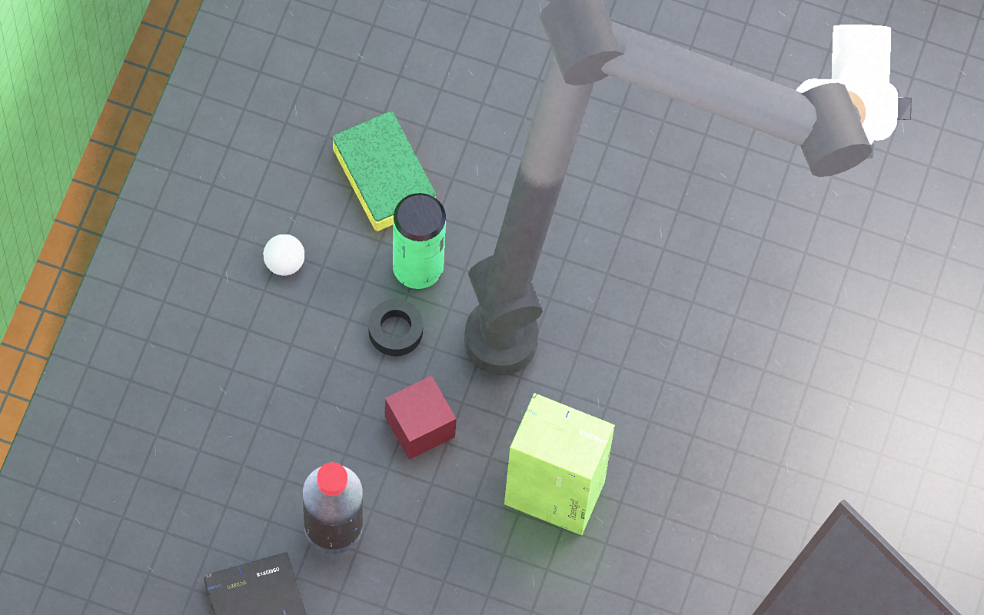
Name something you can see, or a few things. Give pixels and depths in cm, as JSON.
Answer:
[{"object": "bottle", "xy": [333, 508], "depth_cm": 364.3}, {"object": "cube", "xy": [420, 417], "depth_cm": 375.0}]

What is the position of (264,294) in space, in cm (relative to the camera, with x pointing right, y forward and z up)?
(-23.7, 385.3, 1.3)

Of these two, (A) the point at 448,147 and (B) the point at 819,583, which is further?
(A) the point at 448,147

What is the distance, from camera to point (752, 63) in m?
3.973

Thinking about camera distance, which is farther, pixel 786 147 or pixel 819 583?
pixel 786 147

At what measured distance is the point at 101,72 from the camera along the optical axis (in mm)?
4545

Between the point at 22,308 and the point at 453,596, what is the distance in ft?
3.232

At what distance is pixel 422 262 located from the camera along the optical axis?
379.2 cm

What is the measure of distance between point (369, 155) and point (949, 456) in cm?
67.8

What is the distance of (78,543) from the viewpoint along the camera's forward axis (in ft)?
12.282

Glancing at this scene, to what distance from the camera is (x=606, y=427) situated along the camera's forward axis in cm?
362.9

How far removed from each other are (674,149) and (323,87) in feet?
1.244

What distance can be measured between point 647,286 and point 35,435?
65.2cm

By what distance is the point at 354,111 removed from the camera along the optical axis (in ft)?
12.916

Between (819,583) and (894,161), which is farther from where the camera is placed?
(894,161)

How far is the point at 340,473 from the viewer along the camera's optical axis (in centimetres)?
362.4

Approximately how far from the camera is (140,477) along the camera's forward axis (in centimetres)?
377.3

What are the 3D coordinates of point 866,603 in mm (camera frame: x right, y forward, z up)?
(366, 3628, -290)
